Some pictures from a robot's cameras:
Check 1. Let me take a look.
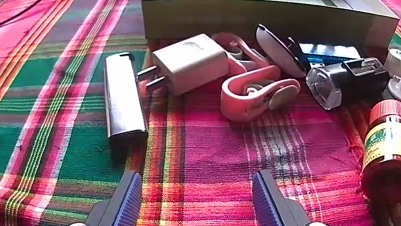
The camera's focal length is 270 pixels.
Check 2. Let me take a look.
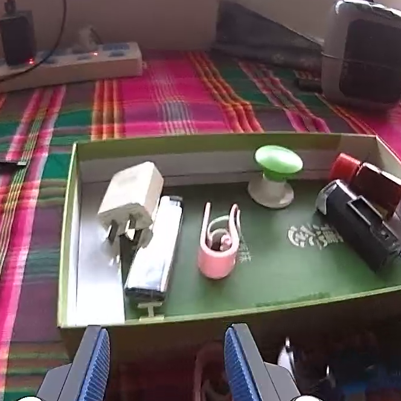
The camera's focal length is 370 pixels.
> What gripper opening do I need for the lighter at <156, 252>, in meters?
0.021 metres or so.
